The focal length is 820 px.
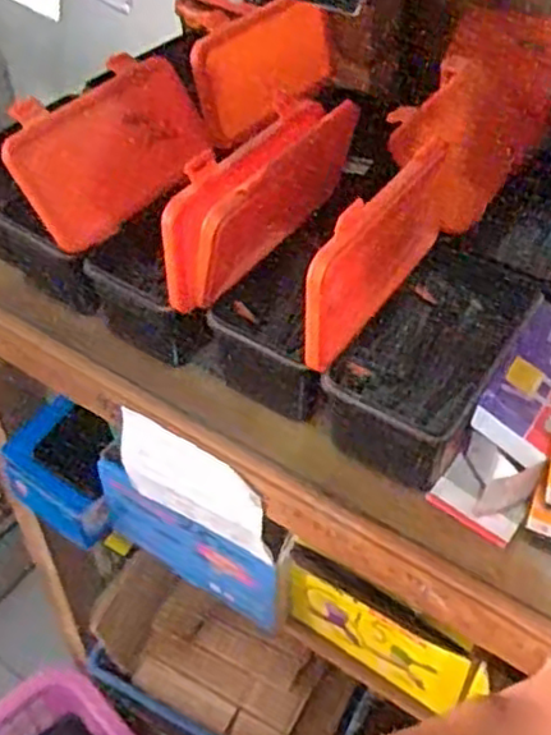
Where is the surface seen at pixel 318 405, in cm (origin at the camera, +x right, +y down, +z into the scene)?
(2.6, 2.2, 48.0)

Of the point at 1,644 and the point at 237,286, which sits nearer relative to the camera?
the point at 237,286

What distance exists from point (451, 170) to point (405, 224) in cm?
9.1

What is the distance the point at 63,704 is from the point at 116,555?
0.202m

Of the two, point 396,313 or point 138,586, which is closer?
point 396,313

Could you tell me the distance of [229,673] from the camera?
2.781ft

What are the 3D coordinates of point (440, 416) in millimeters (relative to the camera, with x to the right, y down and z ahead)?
(94, 27, 464)

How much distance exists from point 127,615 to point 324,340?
1.902ft

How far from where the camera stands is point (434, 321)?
500 mm

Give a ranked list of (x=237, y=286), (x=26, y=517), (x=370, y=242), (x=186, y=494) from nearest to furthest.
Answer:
1. (x=370, y=242)
2. (x=237, y=286)
3. (x=186, y=494)
4. (x=26, y=517)

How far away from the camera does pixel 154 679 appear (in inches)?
34.95

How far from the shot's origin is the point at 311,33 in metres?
0.605

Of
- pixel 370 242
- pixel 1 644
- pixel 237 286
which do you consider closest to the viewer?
pixel 370 242

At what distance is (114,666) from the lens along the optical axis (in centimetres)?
89.2

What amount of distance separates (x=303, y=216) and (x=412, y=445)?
0.158 meters

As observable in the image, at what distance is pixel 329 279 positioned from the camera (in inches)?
15.72

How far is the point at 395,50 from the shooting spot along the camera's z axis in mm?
634

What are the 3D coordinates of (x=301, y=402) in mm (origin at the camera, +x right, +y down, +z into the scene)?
(15, 20, 487)

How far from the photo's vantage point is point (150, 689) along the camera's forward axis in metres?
0.888

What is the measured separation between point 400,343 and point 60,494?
0.422 metres

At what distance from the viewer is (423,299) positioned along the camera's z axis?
0.505 meters

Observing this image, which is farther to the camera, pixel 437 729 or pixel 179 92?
pixel 179 92

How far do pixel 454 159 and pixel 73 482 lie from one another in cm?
46.6
